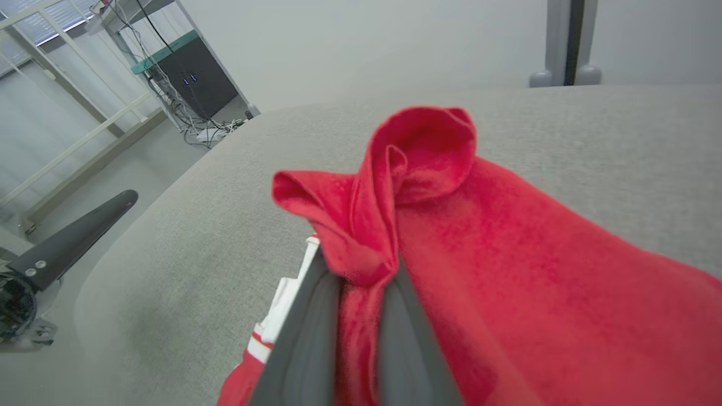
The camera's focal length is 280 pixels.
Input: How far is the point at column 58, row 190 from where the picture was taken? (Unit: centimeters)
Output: The camera is 140.2 cm from the point at column 58, row 190.
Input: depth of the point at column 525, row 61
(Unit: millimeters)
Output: Somewhere near 522 mm.
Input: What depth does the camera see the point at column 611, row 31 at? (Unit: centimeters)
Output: Looks like 43.2 cm.
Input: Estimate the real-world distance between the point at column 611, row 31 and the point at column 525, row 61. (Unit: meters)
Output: Around 0.132 m.
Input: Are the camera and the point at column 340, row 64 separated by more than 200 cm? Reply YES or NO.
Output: NO.
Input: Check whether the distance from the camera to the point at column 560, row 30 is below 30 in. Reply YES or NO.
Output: YES.
